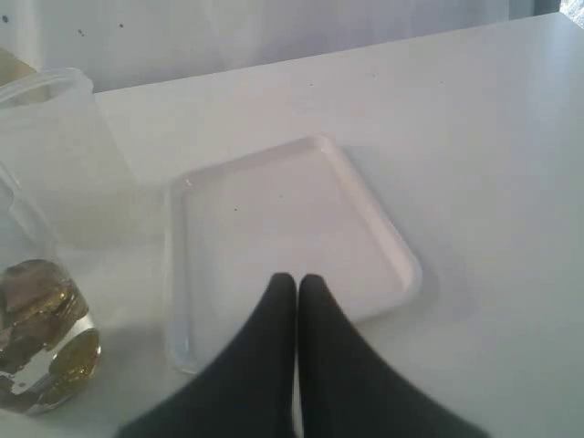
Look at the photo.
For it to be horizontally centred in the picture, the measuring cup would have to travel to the right.
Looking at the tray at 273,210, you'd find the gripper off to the right in this shot.
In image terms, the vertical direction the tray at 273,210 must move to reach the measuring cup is down.
